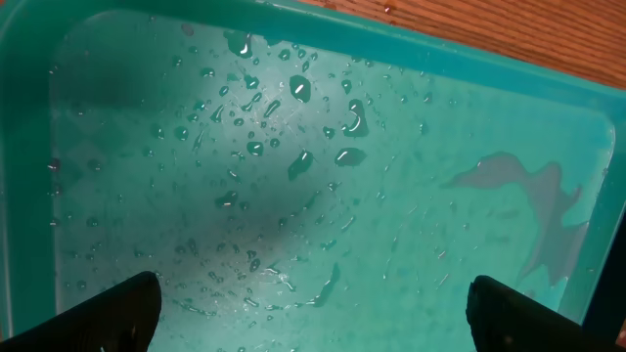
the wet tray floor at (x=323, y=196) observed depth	18.7cm
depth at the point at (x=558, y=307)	29.3cm
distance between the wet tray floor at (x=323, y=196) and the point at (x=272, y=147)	4.2cm
